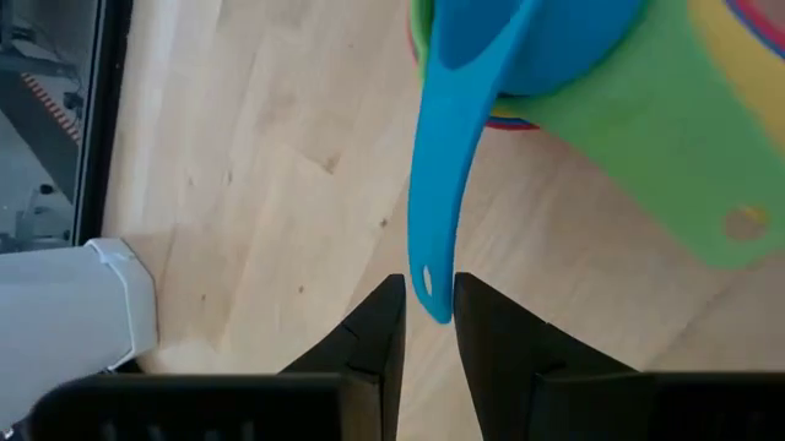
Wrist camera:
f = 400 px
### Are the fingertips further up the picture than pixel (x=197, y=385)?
Yes.

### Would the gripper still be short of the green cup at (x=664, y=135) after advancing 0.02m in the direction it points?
Yes.

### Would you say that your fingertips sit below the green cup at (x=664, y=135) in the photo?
Yes.

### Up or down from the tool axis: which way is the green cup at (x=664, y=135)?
Up.

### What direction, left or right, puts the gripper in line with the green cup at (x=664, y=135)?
Right.

